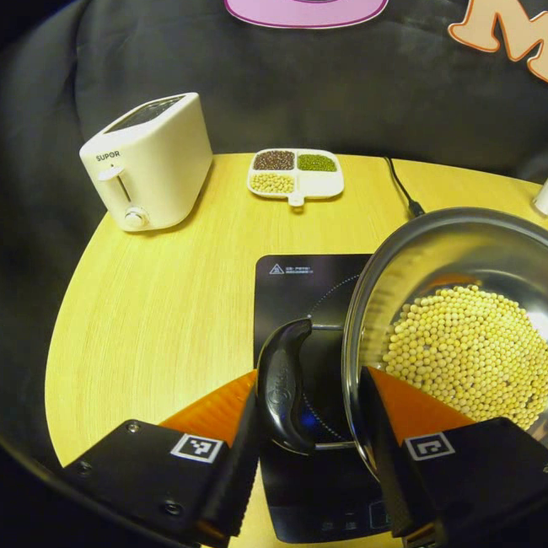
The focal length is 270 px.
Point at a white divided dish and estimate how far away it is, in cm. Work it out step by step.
Position in the image: (319, 185)
Edge pixels: (248, 175), (343, 180)
Size in the image = sqrt((343 - 248)^2 + (180 - 175)^2) = 95 px
True size ≈ 16.0 cm
Depth = focal length * true size / size in the image = 270 * 16.0 / 95 = 45.5 cm
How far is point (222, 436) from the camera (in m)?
0.073
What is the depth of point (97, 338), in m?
0.226
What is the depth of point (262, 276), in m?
0.253
